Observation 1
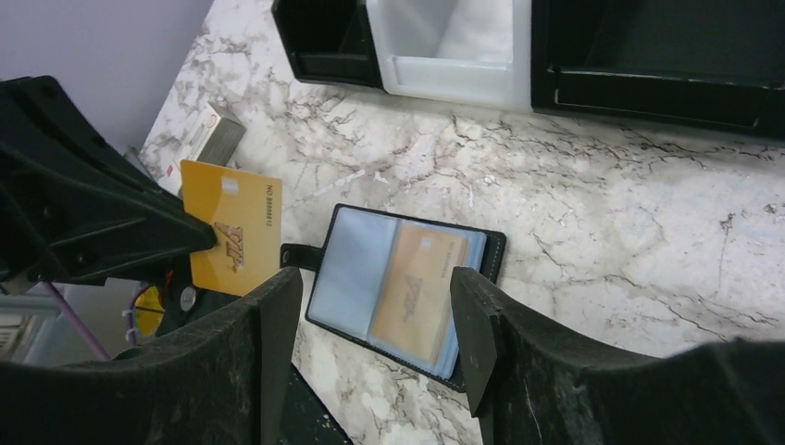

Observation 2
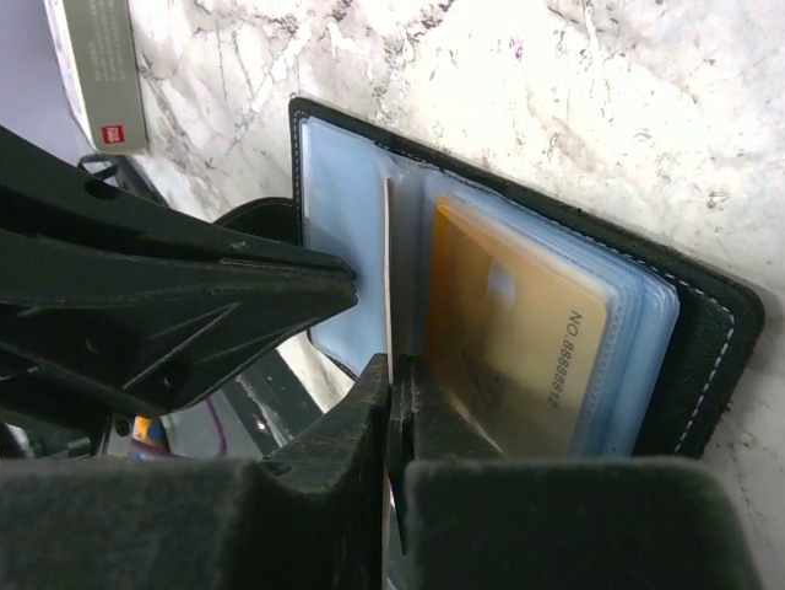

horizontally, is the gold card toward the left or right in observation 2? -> right
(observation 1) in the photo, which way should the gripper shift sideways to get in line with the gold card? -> left
